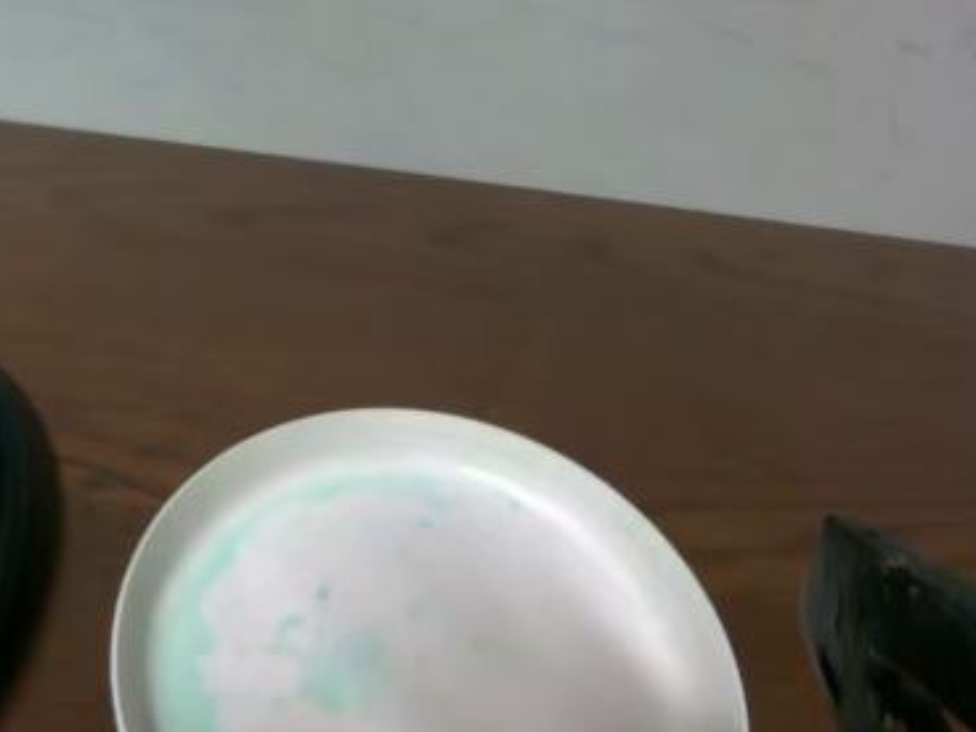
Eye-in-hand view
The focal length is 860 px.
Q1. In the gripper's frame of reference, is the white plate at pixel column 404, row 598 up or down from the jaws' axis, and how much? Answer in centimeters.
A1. 14.4 centimeters down

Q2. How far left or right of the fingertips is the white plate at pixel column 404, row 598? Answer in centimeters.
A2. 1.3 centimeters right

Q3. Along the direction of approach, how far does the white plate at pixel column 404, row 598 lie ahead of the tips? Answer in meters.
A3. 0.144 meters

